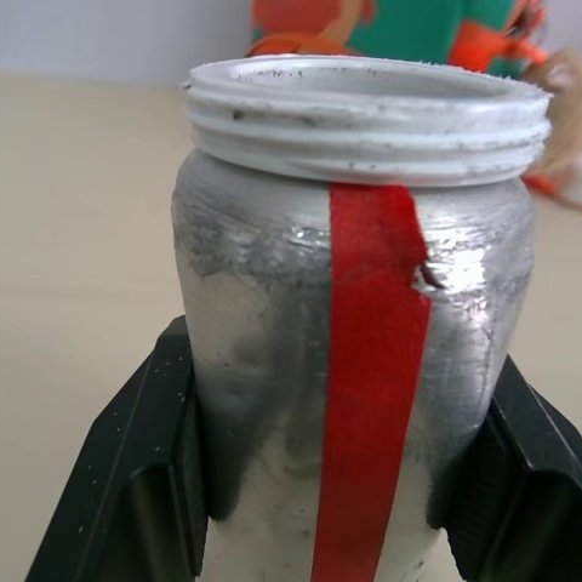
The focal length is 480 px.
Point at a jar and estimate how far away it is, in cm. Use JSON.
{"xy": [363, 365], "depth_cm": 5.5}
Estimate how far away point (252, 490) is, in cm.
6.5
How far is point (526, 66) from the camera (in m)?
0.341
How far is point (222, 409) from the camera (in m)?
0.063
